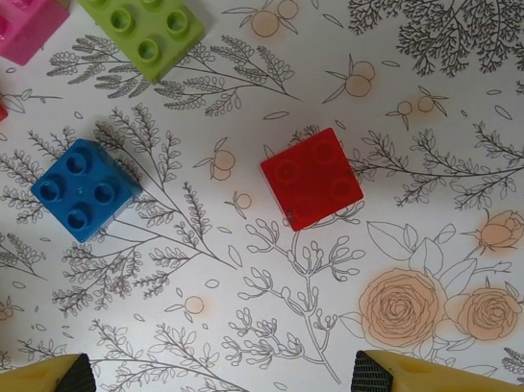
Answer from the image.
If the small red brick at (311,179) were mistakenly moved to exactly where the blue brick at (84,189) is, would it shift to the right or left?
left
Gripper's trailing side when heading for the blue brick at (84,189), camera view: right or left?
right
